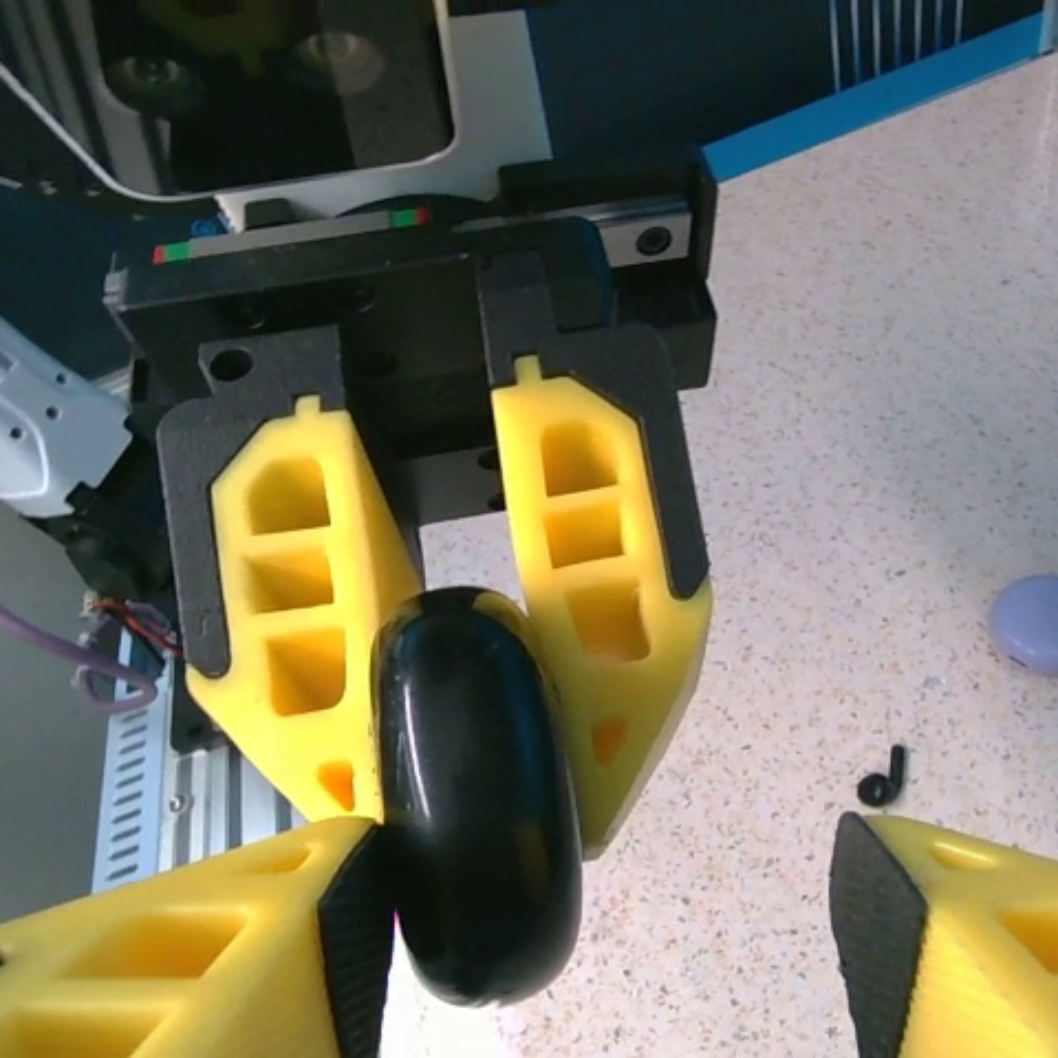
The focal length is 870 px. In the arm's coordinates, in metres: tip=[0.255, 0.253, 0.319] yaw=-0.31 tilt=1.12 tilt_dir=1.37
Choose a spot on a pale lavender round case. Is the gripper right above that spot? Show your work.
Pale lavender round case: pixel (1045, 624)
Spot straight below the gripper: (615, 858)
Gap right in the image ≈ 0.141 m
Gap up in the image ≈ 0.177 m
Image right, in the arm's axes = (cos(yaw), sin(yaw)) = (cos(-0.31), sin(-0.31)) = (0.952, -0.305)
Image up, in the arm's axes = (-sin(yaw), cos(yaw)) = (0.305, 0.952)
Move = gap right * image right + gap up * image up = 0.141 * (0.952, -0.305) + 0.177 * (0.305, 0.952) = (0.188, 0.125) m
Goal = tip + move = (0.255, 0.253) + (0.188, 0.125) = (0.443, 0.378) m
Length of the move = sqrt(0.188^2 + 0.125^2) = 0.226 m
Lined up (within 0.02 m)? 0.226 >= 0.02, so no
